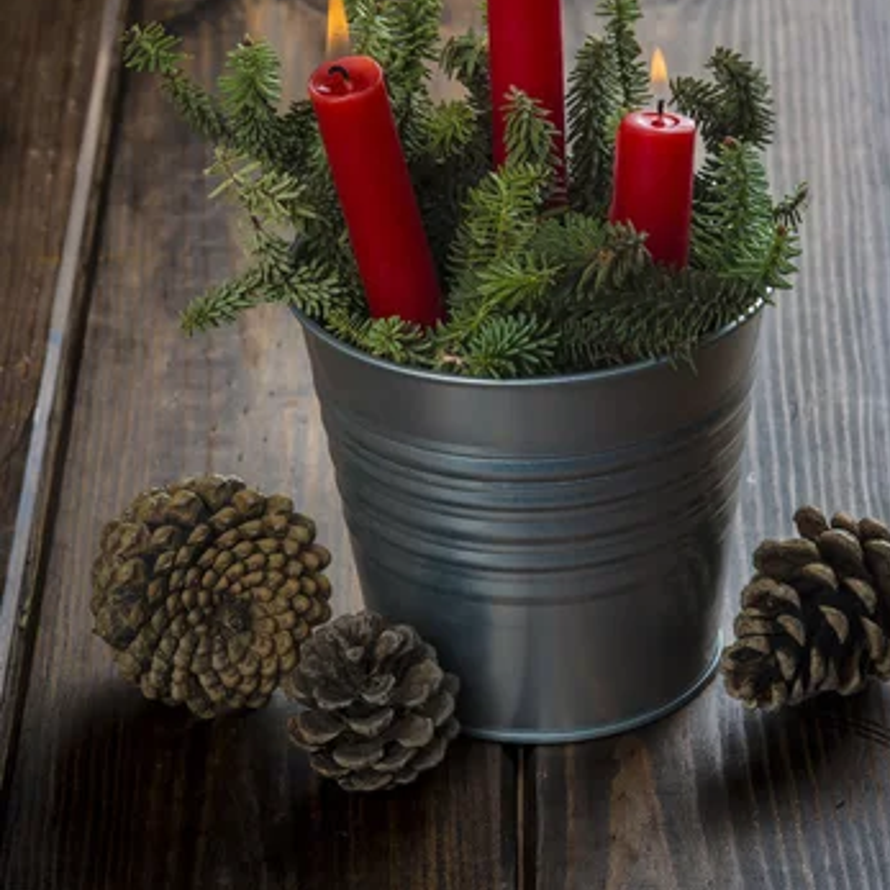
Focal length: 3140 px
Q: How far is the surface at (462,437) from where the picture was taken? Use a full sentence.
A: Along the camera's viewing axis, the surface at (462,437) is 0.882m out.
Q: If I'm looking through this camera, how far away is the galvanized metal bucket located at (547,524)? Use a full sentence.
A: The depth of the galvanized metal bucket located at (547,524) is 0.900m.
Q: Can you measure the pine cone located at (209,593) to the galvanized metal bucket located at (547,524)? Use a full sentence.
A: From the pine cone located at (209,593) to the galvanized metal bucket located at (547,524) it is 0.112m.
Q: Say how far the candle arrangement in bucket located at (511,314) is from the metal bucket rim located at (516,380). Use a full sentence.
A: As the crow flies, the candle arrangement in bucket located at (511,314) to the metal bucket rim located at (516,380) is 0.024m.
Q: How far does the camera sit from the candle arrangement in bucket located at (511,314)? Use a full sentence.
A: The candle arrangement in bucket located at (511,314) lies at roughly 0.876m from the camera.
